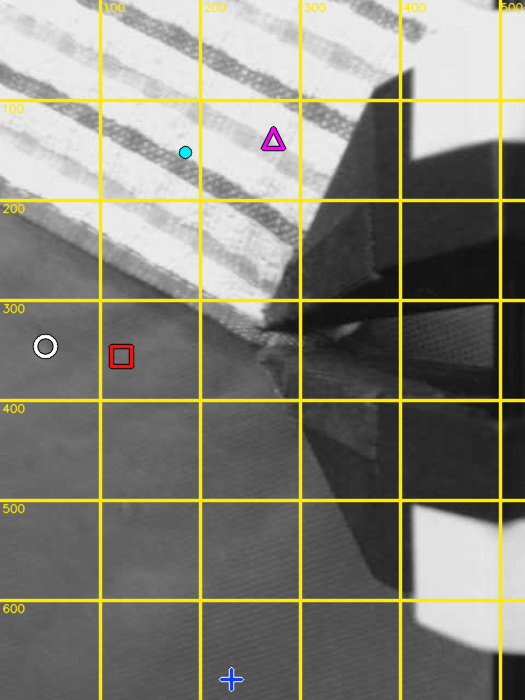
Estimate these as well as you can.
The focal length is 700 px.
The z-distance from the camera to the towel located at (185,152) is 17.1 centimeters.
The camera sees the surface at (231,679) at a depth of 16.0 centimeters.
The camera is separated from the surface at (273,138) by 16.9 centimeters.
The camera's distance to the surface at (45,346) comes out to 16.8 centimeters.
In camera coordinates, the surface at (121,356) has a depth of 16.5 centimeters.
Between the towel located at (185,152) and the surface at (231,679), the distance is 12.6 centimeters.
